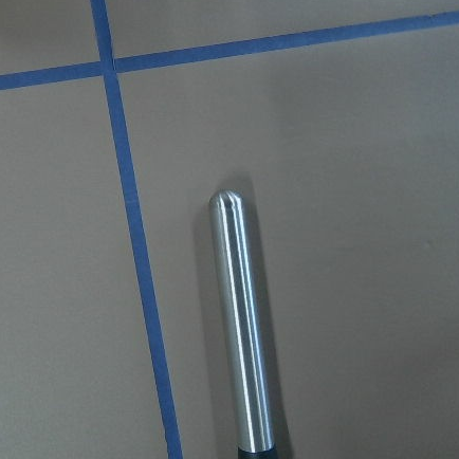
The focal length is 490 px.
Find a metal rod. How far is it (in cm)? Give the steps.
Pixel: (227, 213)
Edges: (224, 323), (257, 319)
Size in the image = √((257 - 224)² + (323 - 319)²) = 33 px
True size ≈ 2.2 cm
Depth = focal length · true size / size in the image = 490 · 2.2 / 33 = 32.7 cm
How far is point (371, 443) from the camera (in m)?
0.36
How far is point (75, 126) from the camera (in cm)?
33.4
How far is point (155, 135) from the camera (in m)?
0.34
